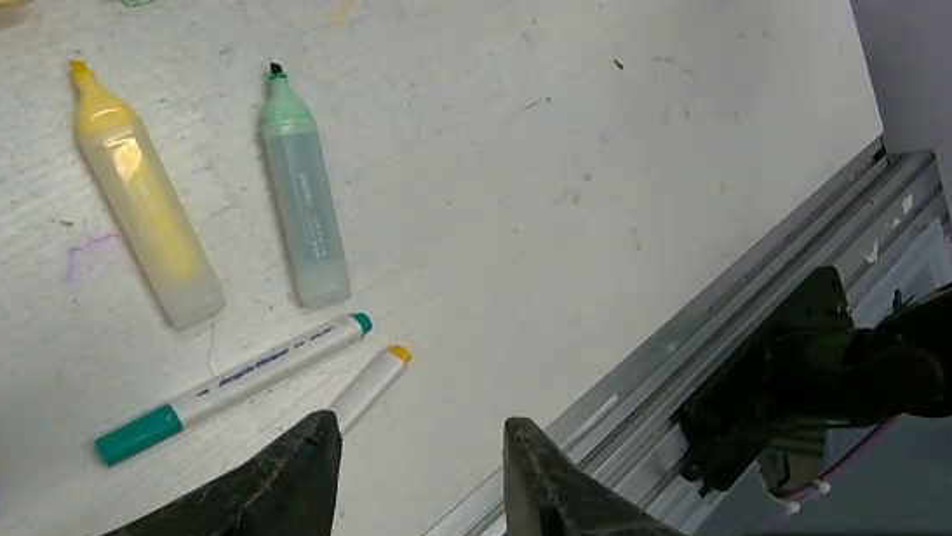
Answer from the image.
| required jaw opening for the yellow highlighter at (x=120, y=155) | 2.3 centimetres |
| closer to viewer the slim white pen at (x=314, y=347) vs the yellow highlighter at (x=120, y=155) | the yellow highlighter |
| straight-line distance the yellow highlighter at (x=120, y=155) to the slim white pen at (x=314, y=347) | 10.4 centimetres |
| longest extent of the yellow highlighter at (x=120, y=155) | 10.3 centimetres |
